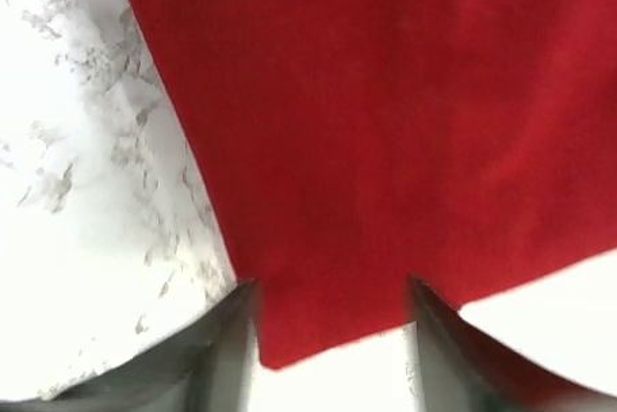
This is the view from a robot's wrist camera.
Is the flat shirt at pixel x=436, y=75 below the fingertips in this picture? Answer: no
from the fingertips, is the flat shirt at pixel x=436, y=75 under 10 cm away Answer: yes
